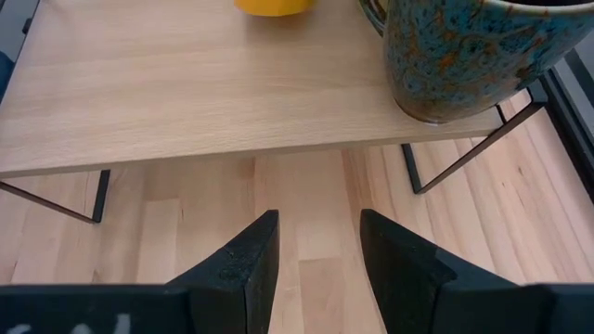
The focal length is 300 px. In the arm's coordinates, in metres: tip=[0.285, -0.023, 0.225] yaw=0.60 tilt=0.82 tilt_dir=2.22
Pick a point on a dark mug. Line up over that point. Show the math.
Dark mug: pixel (471, 47)
Going straight down, the gripper lands at: (316, 284)
Error right in the picture ≈ 0.074 m
Error up in the picture ≈ 0.084 m
Picture right, in the arm's axes = (cos(yaw), sin(yaw)) = (cos(0.60), sin(0.60)) = (0.825, 0.565)
Picture up, in the arm's axes = (-sin(yaw), cos(yaw)) = (-0.565, 0.825)
Move = error right × picture right + error up × picture up = 0.074 × (0.825, 0.565) + 0.084 × (-0.565, 0.825) = (0.014, 0.111) m
Goal = tip + move = (0.285, -0.023) + (0.014, 0.111) = (0.299, 0.088) m
Length of the move = √(0.014² + 0.111²) = 0.112 m
Lined up before moving (within 0.02 m)? 0.112 ≥ 0.02, so no
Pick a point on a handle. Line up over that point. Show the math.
Handle: pixel (376, 21)
Going straight down, the gripper lands at: (316, 284)
Error right in the picture ≈ 0.056 m
Error up in the picture ≈ 0.199 m
Picture right, in the arm's axes = (cos(yaw), sin(yaw)) = (cos(0.60), sin(0.60)) = (0.825, 0.565)
Picture up, in the arm's axes = (-sin(yaw), cos(yaw)) = (-0.565, 0.825)
Move = error right × picture right + error up × picture up = 0.056 × (0.825, 0.565) + 0.199 × (-0.565, 0.825) = (-0.066, 0.196) m
Goal = tip + move = (0.285, -0.023) + (-0.066, 0.196) = (0.219, 0.173) m
Length of the move = √((-0.066)² + 0.196²) = 0.207 m
Lined up before moving (within 0.02 m)? 0.207 ≥ 0.02, so no
